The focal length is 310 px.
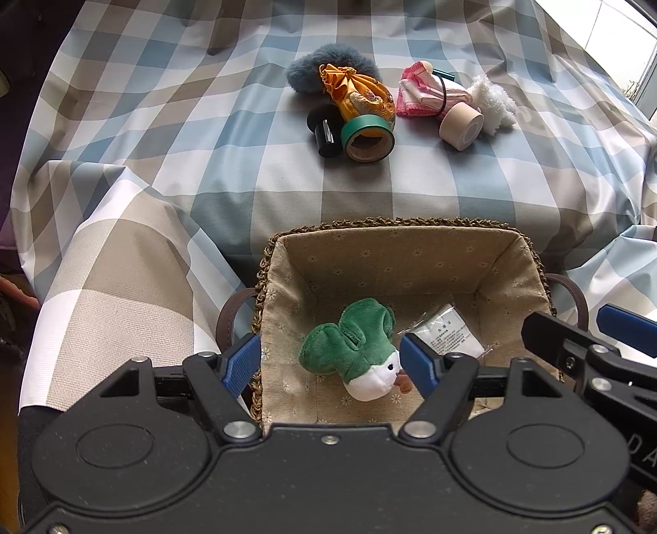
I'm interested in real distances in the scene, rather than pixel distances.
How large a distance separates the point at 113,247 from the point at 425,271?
254mm

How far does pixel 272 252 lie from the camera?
240 millimetres

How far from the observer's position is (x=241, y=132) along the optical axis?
0.31 metres

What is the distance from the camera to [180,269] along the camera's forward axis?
166 mm

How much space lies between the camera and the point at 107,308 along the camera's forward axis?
0.11 metres

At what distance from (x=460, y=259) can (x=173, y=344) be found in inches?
9.56

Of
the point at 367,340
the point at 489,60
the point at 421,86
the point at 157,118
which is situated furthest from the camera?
the point at 489,60

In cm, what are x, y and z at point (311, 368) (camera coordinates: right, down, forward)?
(-1.6, 8.4, 24.7)

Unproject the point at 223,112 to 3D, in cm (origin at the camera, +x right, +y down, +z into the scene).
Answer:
(-13.3, -19.3, 33.2)

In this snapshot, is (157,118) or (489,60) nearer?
(157,118)

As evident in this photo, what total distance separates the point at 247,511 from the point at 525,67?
67.7 centimetres

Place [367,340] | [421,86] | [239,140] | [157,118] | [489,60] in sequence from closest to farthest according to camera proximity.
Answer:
[367,340]
[421,86]
[239,140]
[157,118]
[489,60]

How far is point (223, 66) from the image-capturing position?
40.7 centimetres

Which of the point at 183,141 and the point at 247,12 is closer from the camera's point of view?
the point at 183,141

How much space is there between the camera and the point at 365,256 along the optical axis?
265 millimetres

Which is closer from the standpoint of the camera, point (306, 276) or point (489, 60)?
point (306, 276)

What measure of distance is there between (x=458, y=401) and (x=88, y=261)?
17.7 centimetres

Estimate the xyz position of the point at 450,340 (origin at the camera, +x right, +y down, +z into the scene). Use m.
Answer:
(0.109, 0.066, 0.259)

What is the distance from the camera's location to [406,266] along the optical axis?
27.4 centimetres

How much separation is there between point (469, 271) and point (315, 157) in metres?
0.19

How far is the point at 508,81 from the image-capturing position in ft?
1.22

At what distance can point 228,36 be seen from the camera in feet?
1.42

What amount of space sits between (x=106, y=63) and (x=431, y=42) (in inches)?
23.36
